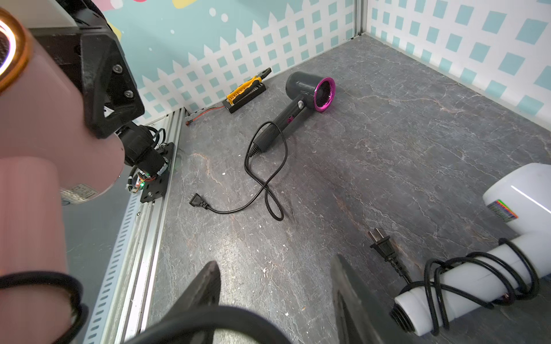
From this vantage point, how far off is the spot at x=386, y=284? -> It's about 25.3 centimetres away.
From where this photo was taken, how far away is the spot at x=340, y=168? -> It's about 37.6 centimetres away.
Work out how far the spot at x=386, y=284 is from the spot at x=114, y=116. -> 34.6 centimetres or so.
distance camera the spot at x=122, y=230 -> The depth is 46.8 centimetres.
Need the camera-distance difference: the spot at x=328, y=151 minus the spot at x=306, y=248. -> My estimate is 10.0 centimetres.
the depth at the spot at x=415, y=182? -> Close to 31.5 centimetres.
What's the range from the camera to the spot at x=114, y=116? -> That's 15.4 centimetres.
